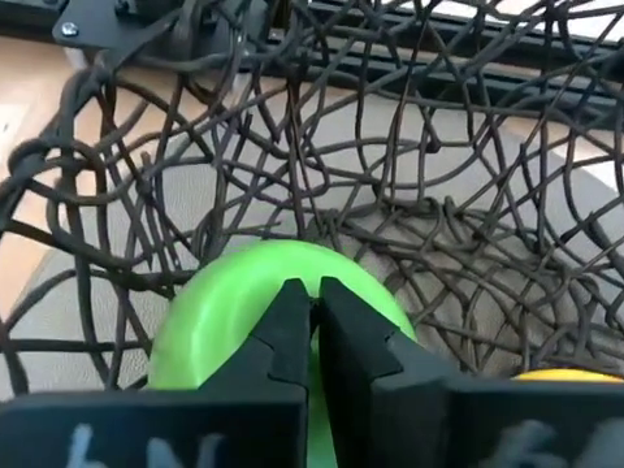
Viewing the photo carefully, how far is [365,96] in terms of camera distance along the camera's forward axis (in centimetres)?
28.2

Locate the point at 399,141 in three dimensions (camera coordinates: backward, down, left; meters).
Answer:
(-0.263, -0.057, -0.053)

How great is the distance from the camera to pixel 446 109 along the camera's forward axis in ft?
0.930

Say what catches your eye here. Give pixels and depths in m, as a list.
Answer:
- green apple (212, 320): 0.100 m

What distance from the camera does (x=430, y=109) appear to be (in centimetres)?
28.3

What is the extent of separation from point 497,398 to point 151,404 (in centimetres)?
2.9

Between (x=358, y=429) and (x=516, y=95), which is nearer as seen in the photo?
(x=358, y=429)

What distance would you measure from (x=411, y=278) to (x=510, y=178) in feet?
0.315

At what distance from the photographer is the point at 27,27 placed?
257 mm

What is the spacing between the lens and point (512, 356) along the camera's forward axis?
0.205 m

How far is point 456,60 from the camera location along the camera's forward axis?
0.992 feet

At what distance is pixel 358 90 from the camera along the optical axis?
0.273m

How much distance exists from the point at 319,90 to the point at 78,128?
149 millimetres

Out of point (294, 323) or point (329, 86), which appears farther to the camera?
point (329, 86)

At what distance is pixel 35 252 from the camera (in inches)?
7.52

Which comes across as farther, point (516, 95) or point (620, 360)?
point (516, 95)

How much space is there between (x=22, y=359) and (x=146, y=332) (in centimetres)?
5.0

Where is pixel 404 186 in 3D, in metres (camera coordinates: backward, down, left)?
(-0.242, -0.027, -0.051)
